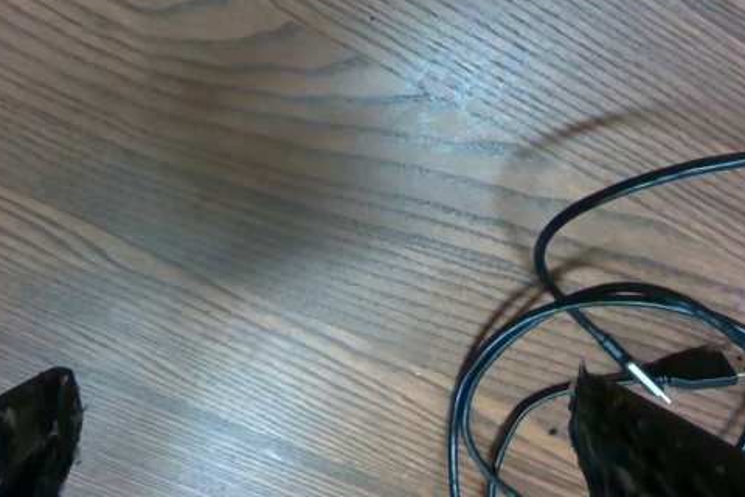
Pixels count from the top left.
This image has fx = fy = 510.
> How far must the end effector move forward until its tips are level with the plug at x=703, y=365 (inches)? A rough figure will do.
5 inches.
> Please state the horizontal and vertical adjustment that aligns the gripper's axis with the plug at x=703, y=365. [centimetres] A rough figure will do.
19 centimetres right; 11 centimetres down.
